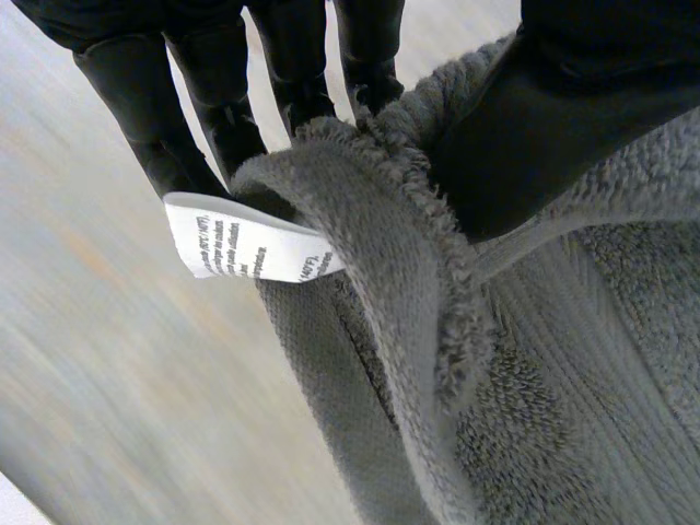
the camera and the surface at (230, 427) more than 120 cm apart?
No.
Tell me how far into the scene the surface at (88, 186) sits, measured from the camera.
About 51.7 cm.
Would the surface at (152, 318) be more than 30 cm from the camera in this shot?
Yes.
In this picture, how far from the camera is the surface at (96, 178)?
About 51.9 cm.
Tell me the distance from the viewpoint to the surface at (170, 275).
About 51.5 cm.
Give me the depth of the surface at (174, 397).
About 50.0 cm.
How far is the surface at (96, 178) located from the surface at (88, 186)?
About 1.4 cm.
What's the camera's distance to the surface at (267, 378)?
About 51.4 cm.
